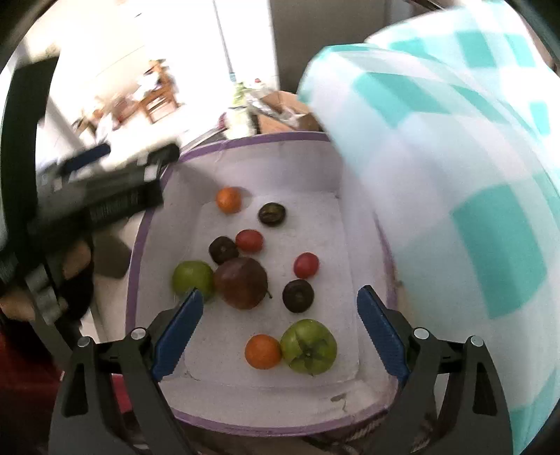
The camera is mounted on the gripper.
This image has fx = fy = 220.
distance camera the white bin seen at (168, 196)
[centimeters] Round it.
28 cm
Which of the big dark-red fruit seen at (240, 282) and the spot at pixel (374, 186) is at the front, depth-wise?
the spot at pixel (374, 186)
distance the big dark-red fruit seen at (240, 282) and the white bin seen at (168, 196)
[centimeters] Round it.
16 cm
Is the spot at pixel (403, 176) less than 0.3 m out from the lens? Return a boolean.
true
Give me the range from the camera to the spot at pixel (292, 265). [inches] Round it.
12 in
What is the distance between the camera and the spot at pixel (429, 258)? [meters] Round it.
0.09 m
